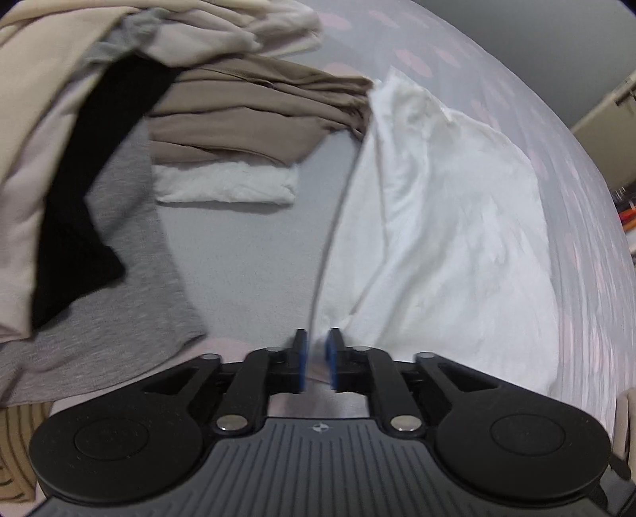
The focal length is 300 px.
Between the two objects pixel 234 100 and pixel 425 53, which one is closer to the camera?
pixel 234 100

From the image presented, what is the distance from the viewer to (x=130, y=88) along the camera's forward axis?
0.136 m

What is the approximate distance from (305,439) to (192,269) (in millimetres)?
130

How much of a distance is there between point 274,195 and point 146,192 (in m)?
0.083

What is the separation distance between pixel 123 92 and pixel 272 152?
11.5cm

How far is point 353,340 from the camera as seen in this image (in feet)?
0.481

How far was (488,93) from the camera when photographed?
419 mm

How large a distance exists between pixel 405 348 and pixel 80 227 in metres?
0.194

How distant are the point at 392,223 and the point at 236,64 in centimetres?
18.4

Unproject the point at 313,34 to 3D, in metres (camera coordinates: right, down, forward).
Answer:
(-0.007, -0.275, 0.274)

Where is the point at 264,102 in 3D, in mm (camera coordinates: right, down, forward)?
(-41, -121, 195)

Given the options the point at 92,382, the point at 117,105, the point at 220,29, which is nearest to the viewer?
the point at 92,382

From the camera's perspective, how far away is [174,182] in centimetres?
16.5

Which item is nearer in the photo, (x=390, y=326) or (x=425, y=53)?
(x=390, y=326)

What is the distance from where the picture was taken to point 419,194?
0.196m

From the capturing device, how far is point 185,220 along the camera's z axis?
0.550 ft

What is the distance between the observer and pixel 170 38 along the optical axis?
0.475ft

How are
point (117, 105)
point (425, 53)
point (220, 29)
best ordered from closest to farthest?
point (117, 105) → point (220, 29) → point (425, 53)

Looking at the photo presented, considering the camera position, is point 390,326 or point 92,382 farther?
point 390,326

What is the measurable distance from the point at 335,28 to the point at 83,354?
1.492ft

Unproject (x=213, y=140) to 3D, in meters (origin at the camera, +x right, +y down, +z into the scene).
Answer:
(-0.068, -0.078, 0.168)

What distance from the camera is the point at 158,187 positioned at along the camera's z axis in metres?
0.159

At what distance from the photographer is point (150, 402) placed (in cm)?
5.8
